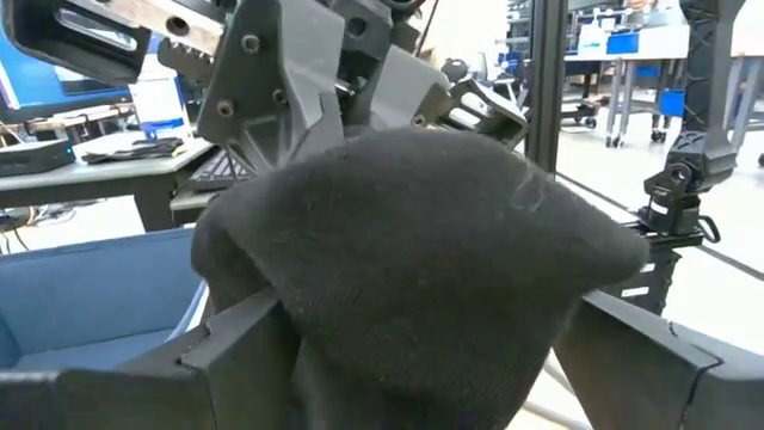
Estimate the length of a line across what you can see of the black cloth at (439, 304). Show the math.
Actual span ≈ 6.9 cm
Opposite edges: (280, 170), (532, 383)
Apparent span = √((532 − 280)² + (383 − 170)²) = 330 px
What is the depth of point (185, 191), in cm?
85.2
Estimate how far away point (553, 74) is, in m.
0.493
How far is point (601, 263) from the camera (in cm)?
7.0
